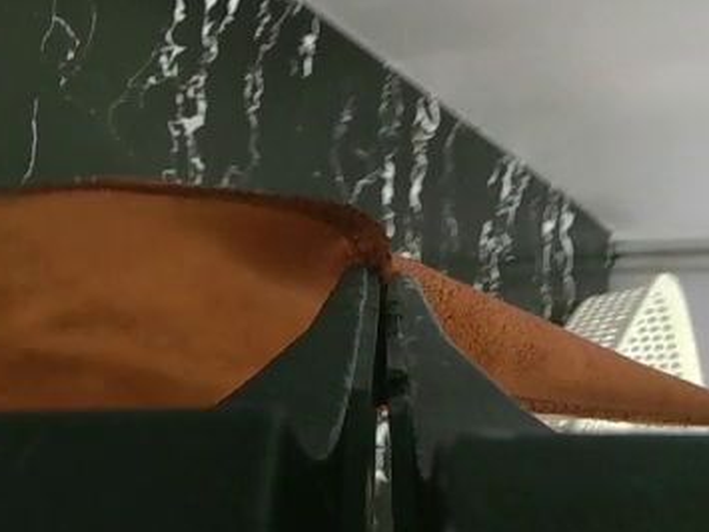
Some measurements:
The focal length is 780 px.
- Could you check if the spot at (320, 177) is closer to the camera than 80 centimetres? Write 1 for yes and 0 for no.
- 1
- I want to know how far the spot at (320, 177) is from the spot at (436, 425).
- Approx. 41.3 centimetres
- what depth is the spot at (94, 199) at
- Approx. 25.8 centimetres
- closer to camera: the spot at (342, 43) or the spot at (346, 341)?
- The spot at (346, 341)
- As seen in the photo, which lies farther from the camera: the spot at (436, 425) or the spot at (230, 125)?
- The spot at (230, 125)
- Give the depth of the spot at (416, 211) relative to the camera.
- Approx. 56.4 centimetres
